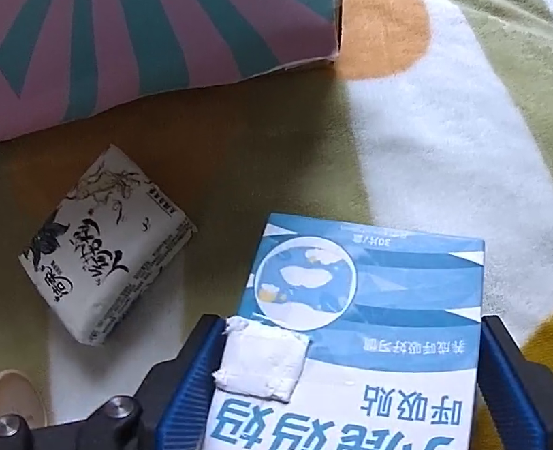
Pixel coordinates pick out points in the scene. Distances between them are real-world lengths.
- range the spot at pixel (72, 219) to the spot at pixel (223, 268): 6.1 cm
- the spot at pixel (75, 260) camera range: 14.1 cm
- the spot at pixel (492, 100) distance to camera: 15.1 cm
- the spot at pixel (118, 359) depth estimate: 14.5 cm
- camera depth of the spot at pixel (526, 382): 7.4 cm
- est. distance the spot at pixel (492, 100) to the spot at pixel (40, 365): 21.8 cm
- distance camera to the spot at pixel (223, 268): 15.0 cm
